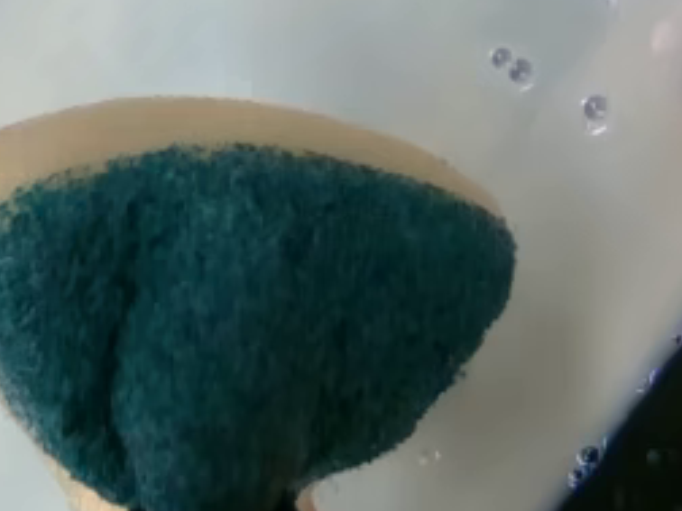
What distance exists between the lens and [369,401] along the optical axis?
0.093m

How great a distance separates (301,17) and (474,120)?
0.127 ft

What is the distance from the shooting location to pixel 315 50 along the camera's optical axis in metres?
0.162

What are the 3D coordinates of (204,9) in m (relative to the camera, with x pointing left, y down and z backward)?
(0.025, -0.044, -0.155)

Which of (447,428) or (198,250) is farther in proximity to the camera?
(447,428)

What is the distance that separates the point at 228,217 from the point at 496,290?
3.3 cm

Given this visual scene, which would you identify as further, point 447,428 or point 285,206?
point 447,428

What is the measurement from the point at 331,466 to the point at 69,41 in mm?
96

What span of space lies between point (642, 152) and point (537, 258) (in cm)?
2.9

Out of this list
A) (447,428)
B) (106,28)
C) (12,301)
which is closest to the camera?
(12,301)

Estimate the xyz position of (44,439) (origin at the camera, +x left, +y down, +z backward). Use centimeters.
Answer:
(2.9, 1.8, -8.2)

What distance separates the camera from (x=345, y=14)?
0.529 feet

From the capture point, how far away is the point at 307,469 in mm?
90

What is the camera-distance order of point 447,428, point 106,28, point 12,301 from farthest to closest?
point 447,428, point 106,28, point 12,301

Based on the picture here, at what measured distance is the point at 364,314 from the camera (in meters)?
0.091

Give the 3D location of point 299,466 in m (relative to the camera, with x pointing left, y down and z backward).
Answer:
(0.004, 0.021, -0.088)

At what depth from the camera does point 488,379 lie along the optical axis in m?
0.185

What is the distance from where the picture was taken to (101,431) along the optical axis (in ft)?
0.271

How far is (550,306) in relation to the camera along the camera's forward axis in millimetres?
184

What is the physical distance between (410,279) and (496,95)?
88 millimetres

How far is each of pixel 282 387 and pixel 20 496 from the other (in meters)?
0.108

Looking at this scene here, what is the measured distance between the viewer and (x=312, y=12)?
6.29 inches
